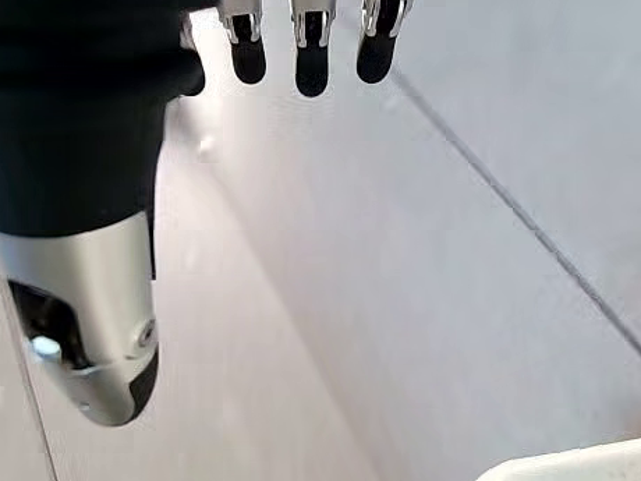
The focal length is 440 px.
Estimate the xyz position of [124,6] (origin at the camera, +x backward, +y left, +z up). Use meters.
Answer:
(-0.052, 0.024, 0.029)

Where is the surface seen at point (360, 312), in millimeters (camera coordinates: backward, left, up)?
(-994, -87, -161)

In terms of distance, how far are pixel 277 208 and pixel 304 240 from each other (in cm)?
13.3

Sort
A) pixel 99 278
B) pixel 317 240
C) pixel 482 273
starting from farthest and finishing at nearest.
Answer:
pixel 317 240, pixel 482 273, pixel 99 278

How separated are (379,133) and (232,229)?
1.755ft

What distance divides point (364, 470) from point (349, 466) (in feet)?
0.114

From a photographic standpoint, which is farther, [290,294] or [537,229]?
[290,294]

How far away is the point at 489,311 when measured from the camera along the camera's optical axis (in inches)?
29.29

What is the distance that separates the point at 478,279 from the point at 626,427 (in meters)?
0.267

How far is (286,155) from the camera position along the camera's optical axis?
1.148 meters

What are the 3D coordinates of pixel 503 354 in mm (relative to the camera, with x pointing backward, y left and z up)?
(-733, -291, -182)

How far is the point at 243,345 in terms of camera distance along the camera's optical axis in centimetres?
110.1

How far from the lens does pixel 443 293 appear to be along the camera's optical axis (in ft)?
2.681

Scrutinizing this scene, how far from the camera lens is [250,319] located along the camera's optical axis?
1.131m

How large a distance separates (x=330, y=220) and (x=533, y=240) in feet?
1.514

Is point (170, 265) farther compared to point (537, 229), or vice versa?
point (170, 265)

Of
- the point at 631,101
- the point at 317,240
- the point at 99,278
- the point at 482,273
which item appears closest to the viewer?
the point at 99,278

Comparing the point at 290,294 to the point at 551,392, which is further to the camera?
the point at 290,294

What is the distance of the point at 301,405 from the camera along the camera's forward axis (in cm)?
105.6

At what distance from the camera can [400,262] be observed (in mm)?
889

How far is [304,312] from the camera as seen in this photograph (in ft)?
3.676

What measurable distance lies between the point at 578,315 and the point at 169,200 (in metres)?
1.054

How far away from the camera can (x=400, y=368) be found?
927 mm
